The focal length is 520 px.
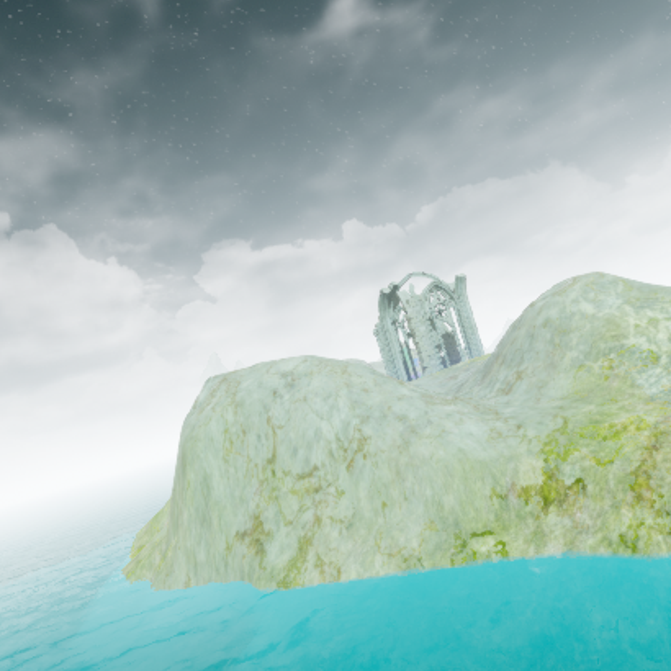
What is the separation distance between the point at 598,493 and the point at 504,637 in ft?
15.6

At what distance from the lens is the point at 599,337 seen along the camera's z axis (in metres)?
20.3

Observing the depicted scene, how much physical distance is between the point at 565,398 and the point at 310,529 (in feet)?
34.1

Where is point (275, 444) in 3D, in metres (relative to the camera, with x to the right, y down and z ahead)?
(-2.53, 4.69, 21.38)

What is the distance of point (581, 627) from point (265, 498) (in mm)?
11887

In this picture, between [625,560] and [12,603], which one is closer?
[625,560]

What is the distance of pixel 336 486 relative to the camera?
754 inches

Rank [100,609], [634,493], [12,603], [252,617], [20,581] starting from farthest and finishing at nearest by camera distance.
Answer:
[20,581] > [12,603] > [100,609] > [252,617] > [634,493]

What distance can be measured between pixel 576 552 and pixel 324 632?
7.56 metres

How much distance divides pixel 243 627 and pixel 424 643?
8428mm

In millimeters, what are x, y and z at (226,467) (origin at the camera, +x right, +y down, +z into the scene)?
(-4699, 5781, 21702)

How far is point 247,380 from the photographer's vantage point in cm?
2459

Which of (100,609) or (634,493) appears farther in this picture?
(100,609)

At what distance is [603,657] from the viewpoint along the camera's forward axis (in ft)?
37.6

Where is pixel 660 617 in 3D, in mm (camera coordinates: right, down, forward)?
(7342, 6462, 11527)

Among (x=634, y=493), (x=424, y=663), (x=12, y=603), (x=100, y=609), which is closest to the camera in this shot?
(x=424, y=663)

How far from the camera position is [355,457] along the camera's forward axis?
19.2m

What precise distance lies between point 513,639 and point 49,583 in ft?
142

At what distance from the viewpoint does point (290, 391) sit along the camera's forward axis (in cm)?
2262

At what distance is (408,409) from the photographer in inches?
785

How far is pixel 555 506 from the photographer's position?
15.2m

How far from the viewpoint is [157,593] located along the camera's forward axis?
2122 cm

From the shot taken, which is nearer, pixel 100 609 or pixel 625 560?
pixel 625 560
